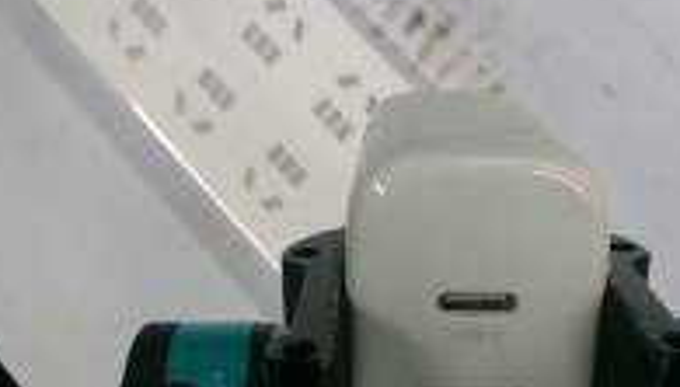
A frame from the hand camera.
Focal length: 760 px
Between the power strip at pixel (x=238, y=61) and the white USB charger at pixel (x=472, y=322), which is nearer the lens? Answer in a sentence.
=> That would be the white USB charger.
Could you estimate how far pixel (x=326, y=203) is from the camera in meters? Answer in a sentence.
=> Pixel (x=326, y=203) sits about 0.292 meters away.
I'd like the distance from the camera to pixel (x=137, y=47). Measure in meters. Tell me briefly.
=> Around 0.314 meters.
